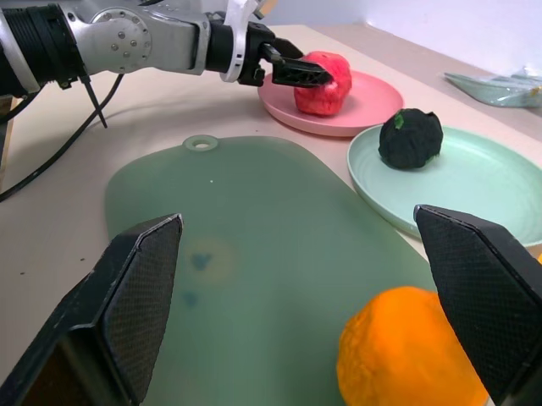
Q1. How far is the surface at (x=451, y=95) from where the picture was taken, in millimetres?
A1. 529mm.

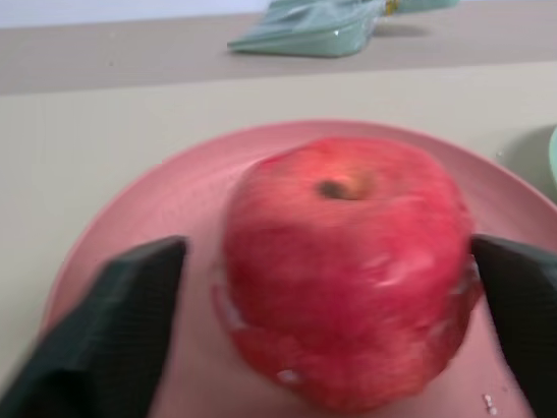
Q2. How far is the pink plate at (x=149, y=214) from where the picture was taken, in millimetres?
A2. 182mm.

